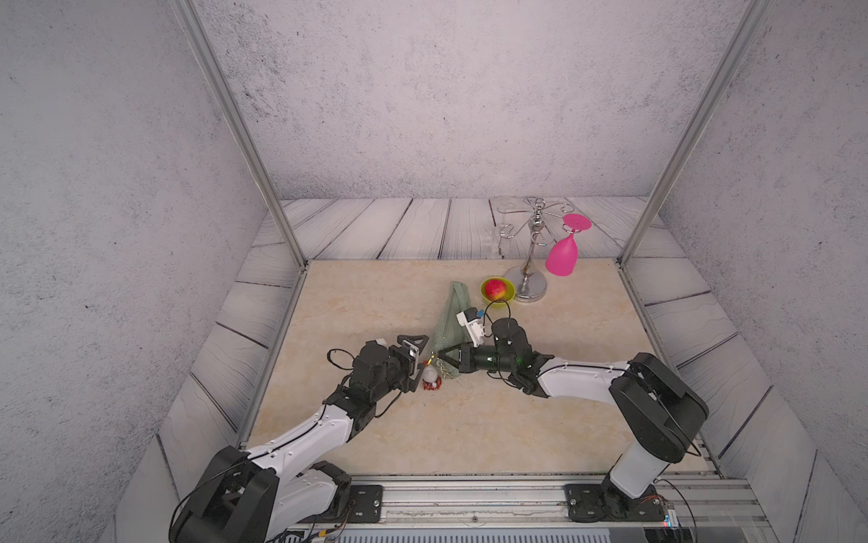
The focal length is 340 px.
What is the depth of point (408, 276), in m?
1.20
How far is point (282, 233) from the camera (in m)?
1.14
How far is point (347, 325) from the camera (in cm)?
106.5
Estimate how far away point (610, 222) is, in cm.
115.8
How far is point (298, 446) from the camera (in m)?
0.50
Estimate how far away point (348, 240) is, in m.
1.21
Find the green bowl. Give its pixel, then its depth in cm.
(497, 292), 106.8 cm
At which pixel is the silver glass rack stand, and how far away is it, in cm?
(528, 283), 114.8 cm
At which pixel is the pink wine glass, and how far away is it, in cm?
(561, 259), 99.2 cm
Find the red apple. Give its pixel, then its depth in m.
(496, 290), 1.065 m
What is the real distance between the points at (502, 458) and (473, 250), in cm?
68.8
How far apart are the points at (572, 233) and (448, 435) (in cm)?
61.9
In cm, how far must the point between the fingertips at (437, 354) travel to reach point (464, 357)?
8.1
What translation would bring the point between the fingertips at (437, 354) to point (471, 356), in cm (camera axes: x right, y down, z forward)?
7.7, -0.9, -7.1
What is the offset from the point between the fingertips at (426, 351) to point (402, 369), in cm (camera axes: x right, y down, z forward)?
-4.7, 1.9, -9.8
